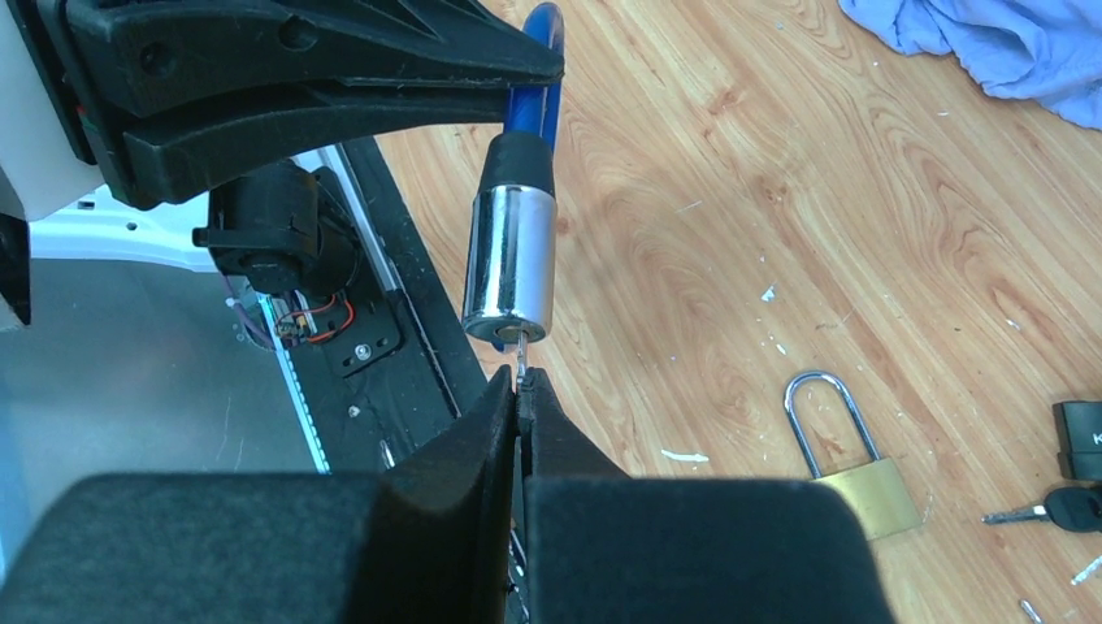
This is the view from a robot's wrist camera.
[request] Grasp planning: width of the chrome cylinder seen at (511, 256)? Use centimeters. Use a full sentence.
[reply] The span of the chrome cylinder seen at (511, 256) from edge to edge is 2.2 centimeters.
